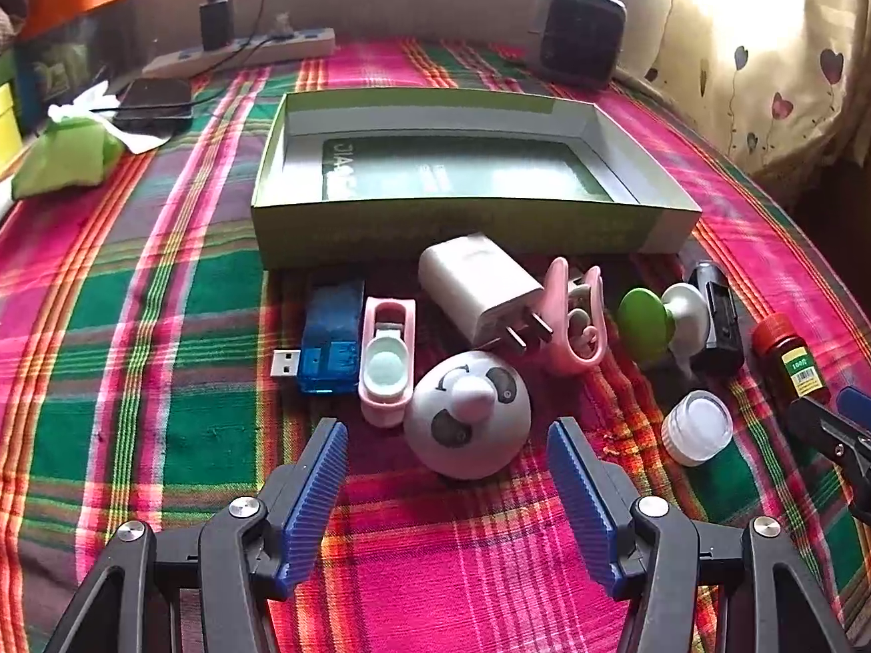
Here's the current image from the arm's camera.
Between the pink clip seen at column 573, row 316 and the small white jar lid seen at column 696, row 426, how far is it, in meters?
0.067 meters

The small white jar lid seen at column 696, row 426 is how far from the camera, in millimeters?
133 millimeters

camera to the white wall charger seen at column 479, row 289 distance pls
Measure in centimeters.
14.4 centimeters

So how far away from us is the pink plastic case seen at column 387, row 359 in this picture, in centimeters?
13.0 centimeters

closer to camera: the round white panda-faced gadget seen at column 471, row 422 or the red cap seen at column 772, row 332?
the round white panda-faced gadget

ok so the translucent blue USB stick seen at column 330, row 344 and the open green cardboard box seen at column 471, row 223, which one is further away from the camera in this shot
the open green cardboard box

